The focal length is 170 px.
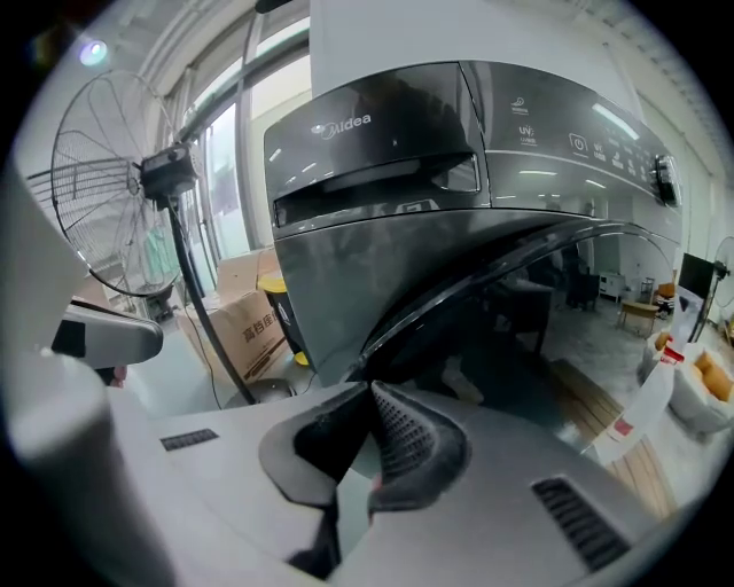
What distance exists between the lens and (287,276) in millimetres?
189

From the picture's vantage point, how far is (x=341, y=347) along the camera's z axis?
20.3 centimetres

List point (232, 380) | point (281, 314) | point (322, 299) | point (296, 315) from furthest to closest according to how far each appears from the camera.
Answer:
point (281, 314) > point (232, 380) > point (296, 315) > point (322, 299)

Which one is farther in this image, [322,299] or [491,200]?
[322,299]

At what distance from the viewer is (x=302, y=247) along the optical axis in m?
0.17

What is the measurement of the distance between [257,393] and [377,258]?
1049mm

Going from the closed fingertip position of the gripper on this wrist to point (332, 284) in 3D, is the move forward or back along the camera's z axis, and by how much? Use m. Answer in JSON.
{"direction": "forward", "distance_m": 0.064}

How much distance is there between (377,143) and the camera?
0.360ft

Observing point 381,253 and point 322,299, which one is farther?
point 322,299

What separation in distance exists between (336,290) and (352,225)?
0.07 m

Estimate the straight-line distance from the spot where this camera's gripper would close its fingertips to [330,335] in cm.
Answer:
10.1

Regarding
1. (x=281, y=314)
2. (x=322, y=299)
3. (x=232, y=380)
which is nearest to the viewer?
(x=322, y=299)

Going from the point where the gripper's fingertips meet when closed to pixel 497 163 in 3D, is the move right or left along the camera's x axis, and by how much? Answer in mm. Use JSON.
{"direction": "right", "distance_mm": 98}

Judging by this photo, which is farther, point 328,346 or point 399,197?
point 328,346

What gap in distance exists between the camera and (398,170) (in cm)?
11.4

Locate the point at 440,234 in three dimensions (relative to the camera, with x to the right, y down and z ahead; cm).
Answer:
(5.4, -4.4, 12.1)

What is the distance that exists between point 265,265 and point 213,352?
0.61 meters

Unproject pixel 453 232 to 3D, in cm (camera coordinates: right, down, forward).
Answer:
(6.3, -4.5, 11.7)

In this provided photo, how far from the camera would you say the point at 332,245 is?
154 mm

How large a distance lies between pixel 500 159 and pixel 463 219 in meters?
0.05

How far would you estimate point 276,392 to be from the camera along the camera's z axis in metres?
0.79

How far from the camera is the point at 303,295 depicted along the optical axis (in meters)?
0.19

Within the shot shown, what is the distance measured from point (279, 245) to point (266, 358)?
1.14 meters

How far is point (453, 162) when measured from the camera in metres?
0.10

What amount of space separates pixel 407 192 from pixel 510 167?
0.260 feet

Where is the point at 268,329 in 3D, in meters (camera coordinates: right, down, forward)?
(-0.668, 0.249, 1.056)

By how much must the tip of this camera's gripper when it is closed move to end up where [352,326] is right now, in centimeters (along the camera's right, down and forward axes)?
(-1.0, -1.7, 7.7)
